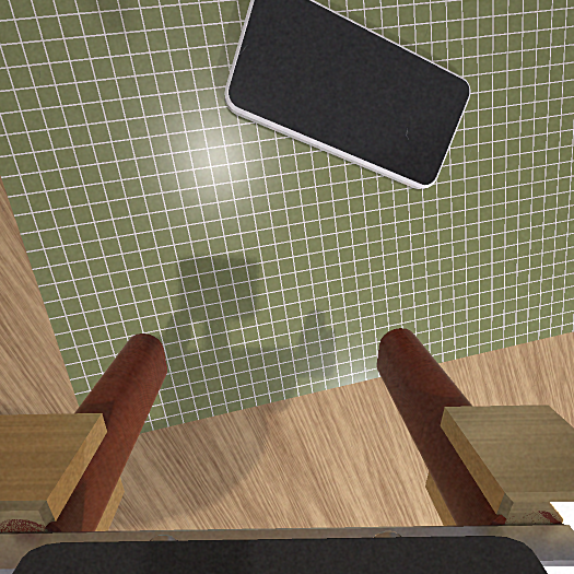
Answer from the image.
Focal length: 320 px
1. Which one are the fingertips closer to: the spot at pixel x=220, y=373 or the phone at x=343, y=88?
The spot at pixel x=220, y=373.
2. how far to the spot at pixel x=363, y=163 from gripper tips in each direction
Right by 59 millimetres; up by 60 millimetres; forward by 121 millimetres.
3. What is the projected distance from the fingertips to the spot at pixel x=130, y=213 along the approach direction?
101 millimetres.
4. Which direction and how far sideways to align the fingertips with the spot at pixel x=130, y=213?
Left by 84 millimetres.
